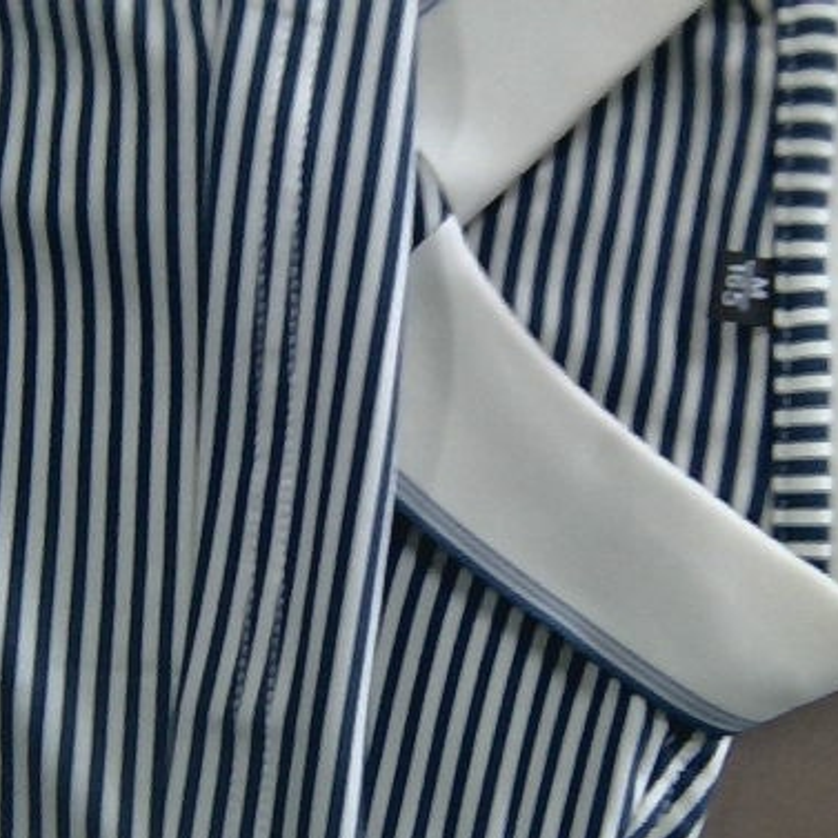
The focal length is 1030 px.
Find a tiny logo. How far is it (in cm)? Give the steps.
Position in the image: (743, 276)
Edge pixels: (740, 323), (747, 255)
Size in the image = √((747 − 740)² + (323 − 255)²) = 68 px
True size ≈ 1.4 cm
Distance = focal length × true size / size in the image = 1030 × 1.4 / 68 = 21.2 cm
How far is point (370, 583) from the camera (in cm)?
20.3
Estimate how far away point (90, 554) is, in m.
0.212
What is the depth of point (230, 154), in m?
0.203
